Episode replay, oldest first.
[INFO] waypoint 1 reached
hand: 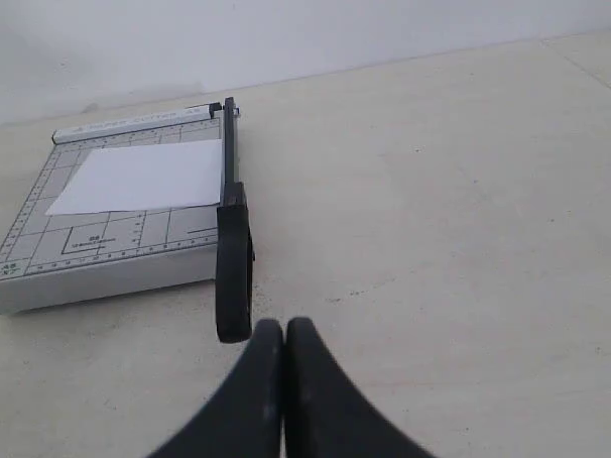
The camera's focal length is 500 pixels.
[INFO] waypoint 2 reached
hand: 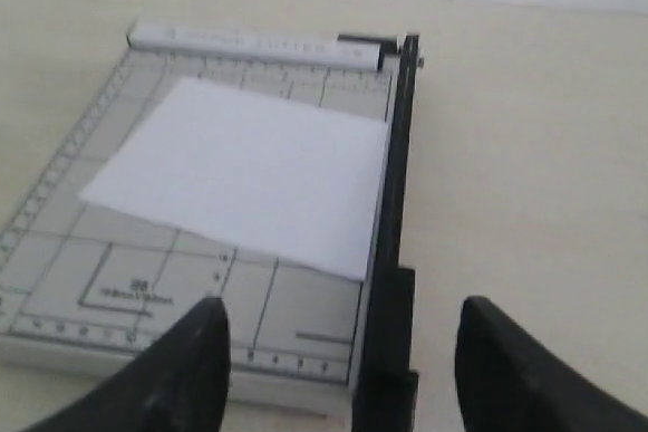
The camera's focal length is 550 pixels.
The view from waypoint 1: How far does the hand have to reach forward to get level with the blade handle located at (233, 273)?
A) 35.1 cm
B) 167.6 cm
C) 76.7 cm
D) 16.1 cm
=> D
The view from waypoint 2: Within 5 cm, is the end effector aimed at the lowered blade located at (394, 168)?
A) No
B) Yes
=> B
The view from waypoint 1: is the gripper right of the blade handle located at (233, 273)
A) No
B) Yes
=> B
